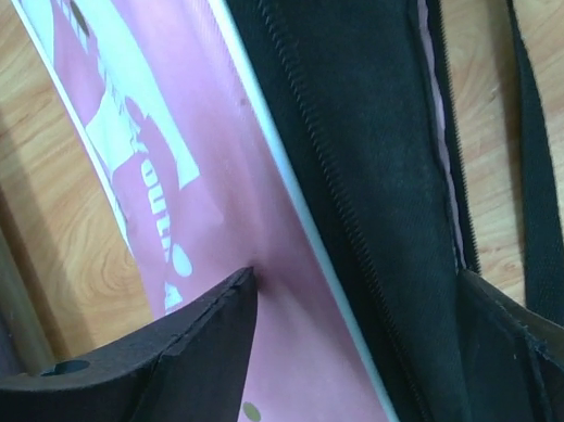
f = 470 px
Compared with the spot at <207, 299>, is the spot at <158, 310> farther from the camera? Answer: Yes.
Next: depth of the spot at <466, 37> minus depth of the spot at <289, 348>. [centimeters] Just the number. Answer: 5.3
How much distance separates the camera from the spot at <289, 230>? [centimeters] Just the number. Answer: 12.2
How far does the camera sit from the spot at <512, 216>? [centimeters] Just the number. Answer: 19.5
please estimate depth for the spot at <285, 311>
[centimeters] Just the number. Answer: 13.8
